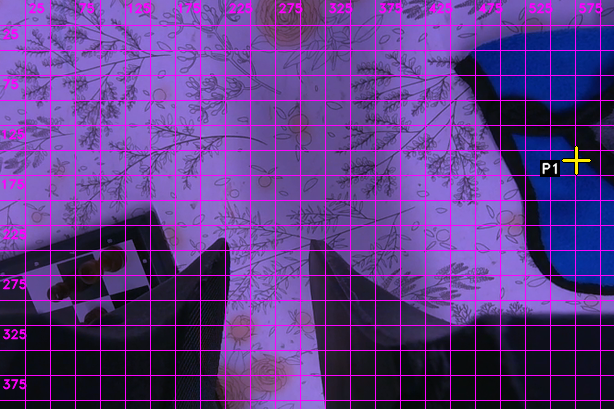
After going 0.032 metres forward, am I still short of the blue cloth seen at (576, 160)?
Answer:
yes
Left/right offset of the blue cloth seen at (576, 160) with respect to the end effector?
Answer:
It comes to 0.159 metres right.
